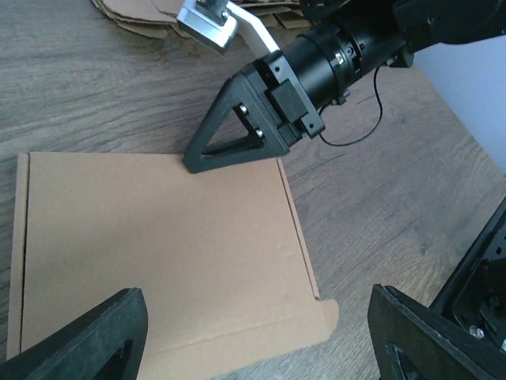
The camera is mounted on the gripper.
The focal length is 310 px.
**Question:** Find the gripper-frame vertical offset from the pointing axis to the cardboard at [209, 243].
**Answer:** down by 61 millimetres

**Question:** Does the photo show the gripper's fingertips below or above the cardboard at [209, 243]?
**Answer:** below

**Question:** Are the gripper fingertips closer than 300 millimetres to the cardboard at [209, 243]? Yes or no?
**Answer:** yes

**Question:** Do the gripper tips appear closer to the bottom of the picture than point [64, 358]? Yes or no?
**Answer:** no

